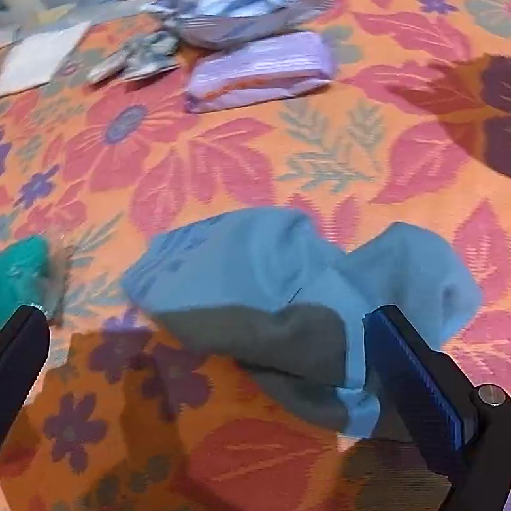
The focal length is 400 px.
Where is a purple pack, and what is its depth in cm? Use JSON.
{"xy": [259, 73], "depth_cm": 20.4}
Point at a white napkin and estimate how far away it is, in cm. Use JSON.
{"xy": [37, 57], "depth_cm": 37.7}
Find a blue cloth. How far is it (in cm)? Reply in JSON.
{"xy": [298, 289], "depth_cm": 12.9}
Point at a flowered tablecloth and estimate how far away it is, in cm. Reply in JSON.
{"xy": [396, 138], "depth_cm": 16.7}
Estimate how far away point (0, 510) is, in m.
0.112
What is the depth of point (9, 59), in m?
0.403
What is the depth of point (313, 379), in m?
0.116
